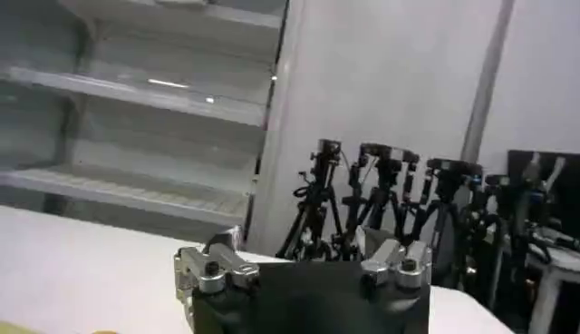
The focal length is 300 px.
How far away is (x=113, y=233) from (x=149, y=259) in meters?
0.126

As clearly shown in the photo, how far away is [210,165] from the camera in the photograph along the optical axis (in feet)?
4.609

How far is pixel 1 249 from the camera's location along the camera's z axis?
1.411ft

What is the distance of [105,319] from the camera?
0.328 m

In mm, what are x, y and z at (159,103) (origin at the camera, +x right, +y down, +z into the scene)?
(-463, -236, 1029)

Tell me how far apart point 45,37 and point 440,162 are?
170.2 centimetres

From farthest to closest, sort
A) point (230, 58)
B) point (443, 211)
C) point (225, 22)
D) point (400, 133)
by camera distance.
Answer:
1. point (400, 133)
2. point (230, 58)
3. point (443, 211)
4. point (225, 22)

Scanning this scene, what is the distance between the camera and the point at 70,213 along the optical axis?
54.25 inches

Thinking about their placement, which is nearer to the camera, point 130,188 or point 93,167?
point 130,188

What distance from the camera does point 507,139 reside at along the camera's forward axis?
5.302 ft

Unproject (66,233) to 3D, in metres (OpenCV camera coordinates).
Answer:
(-0.395, 0.106, 0.517)

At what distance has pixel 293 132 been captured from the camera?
1.556m

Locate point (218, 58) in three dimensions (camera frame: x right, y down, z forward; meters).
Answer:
(-0.347, -0.527, 1.387)

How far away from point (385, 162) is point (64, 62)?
1451 mm

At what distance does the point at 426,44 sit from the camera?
154.7cm

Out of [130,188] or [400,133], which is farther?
[400,133]

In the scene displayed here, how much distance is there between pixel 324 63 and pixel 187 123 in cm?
75.1

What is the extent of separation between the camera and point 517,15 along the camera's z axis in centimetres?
153.7

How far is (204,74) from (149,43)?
0.939ft

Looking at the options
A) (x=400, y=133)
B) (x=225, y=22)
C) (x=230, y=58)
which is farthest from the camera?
(x=400, y=133)

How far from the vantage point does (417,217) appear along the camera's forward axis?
1.346 m

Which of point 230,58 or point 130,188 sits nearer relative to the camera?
point 130,188

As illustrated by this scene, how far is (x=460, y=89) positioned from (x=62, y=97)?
193.1 cm
